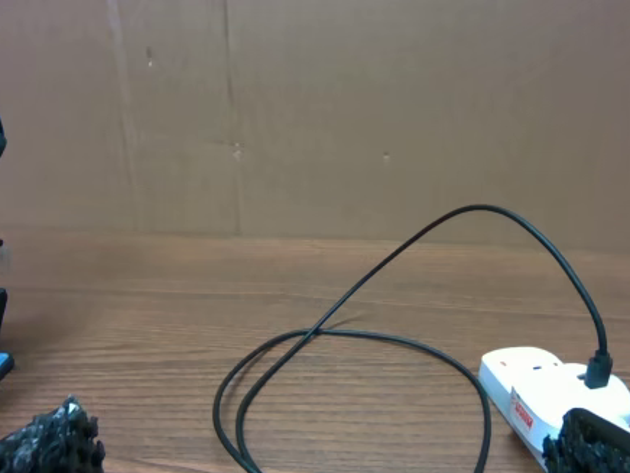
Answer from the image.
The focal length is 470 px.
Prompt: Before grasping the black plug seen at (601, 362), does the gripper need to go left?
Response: No

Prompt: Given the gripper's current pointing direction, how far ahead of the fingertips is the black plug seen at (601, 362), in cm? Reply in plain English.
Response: The forward distance from the fingertips along the tool axis to the black plug seen at (601, 362) is 15.7 centimetres.

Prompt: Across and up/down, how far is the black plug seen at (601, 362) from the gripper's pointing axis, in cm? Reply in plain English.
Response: In the gripper's frame, pointing the fingers straight at the black plug seen at (601, 362) calls for a shift of 16.0 centimetres to the right and 10.1 centimetres down.

